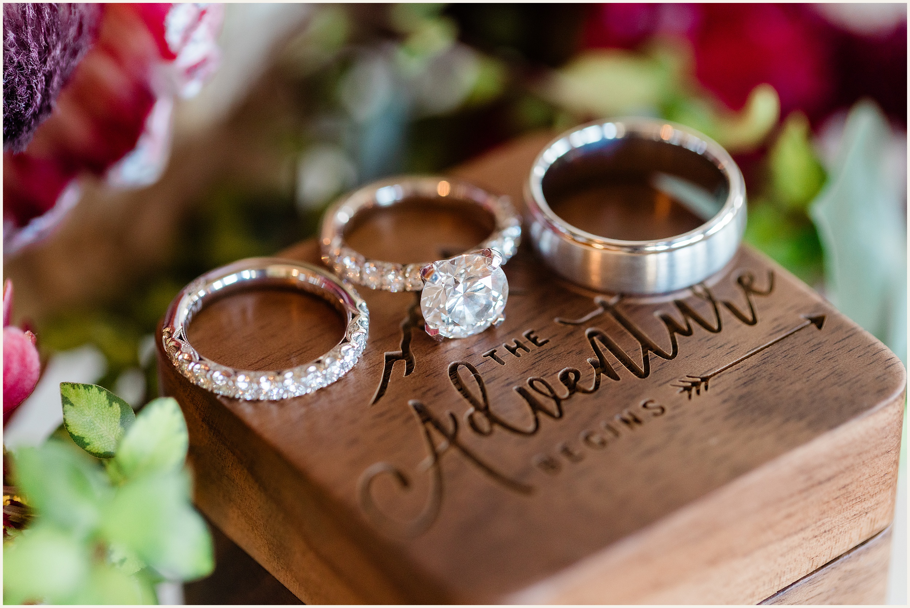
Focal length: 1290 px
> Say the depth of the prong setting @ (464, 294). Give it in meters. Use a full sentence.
From the lens, the prong setting @ (464, 294) is about 0.13m away.
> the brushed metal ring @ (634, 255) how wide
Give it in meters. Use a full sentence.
Measured across, the brushed metal ring @ (634, 255) comes to 0.02m.
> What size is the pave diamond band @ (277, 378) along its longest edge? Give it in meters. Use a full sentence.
Measured along its longest side, the pave diamond band @ (277, 378) is about 0.02m.
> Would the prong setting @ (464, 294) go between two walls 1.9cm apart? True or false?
true
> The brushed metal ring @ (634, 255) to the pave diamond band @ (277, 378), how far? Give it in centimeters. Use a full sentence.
Taking depth into account, the brushed metal ring @ (634, 255) and the pave diamond band @ (277, 378) are 4cm apart.
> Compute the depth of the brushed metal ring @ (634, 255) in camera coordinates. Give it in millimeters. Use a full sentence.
The brushed metal ring @ (634, 255) appears at a camera distance of 128mm.
